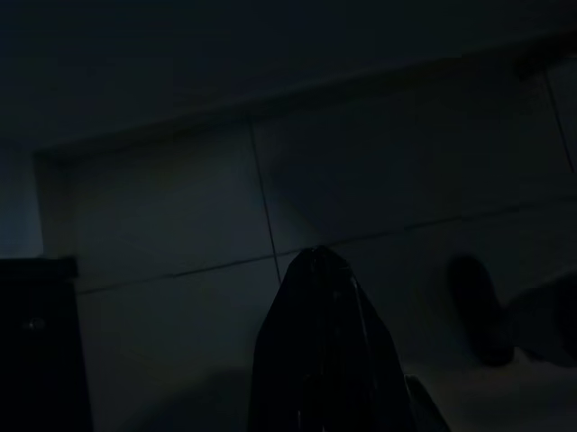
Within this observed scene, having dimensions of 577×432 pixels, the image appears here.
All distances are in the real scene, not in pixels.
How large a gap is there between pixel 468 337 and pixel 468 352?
26 mm

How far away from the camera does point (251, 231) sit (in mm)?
687

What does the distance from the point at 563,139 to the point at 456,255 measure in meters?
0.30

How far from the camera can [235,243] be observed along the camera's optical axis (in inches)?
27.12

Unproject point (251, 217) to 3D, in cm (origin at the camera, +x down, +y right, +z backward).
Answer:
(0.1, -7.2, -69.1)

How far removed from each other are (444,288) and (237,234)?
0.39 m

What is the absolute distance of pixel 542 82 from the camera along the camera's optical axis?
2.182ft

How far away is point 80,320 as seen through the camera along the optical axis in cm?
69.6

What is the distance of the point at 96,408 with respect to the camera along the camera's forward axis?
0.69 m

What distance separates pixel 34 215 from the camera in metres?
0.62

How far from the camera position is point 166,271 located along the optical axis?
0.70m

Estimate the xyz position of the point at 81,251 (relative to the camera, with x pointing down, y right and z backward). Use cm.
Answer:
(7.0, -41.7, -72.1)

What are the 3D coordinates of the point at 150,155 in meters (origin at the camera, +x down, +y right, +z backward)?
(-0.131, -0.294, -0.763)

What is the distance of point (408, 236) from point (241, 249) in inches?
12.20

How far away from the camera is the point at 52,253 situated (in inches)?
25.72

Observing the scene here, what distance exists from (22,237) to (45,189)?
11.8cm

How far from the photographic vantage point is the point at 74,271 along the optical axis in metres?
0.69
